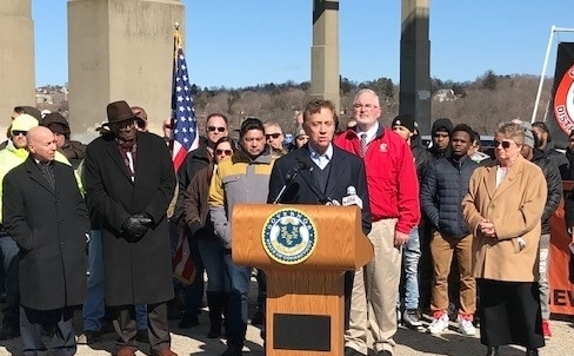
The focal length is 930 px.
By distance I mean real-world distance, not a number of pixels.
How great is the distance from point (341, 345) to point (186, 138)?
200 inches

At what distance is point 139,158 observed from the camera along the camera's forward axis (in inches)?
277

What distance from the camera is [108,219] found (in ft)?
22.7

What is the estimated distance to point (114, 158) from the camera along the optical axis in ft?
22.9

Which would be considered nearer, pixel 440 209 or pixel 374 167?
pixel 374 167

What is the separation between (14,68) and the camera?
1327 cm

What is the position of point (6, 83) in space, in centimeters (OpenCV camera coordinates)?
(-398, -134, 1329)

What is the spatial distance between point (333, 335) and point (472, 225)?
2.41 metres

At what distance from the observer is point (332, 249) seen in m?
4.52

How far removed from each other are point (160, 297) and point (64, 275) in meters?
0.74

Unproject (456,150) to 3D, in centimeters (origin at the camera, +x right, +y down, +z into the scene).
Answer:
(150, -24, 819)

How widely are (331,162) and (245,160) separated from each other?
3.86 ft

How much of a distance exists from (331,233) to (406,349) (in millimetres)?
3421

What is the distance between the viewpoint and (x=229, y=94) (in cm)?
2950

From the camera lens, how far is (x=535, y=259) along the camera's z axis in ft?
22.1

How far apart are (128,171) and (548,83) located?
16512 mm

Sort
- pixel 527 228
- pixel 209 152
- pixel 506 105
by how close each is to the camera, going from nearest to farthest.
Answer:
1. pixel 527 228
2. pixel 209 152
3. pixel 506 105

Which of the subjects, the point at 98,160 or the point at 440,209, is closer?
the point at 98,160

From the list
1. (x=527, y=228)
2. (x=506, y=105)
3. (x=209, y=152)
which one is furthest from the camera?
(x=506, y=105)

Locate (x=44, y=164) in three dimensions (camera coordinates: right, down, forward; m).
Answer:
(-1.80, -0.10, 6.96)

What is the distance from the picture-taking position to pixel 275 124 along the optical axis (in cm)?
875

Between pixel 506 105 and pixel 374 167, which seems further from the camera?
pixel 506 105

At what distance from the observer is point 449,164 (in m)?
8.29
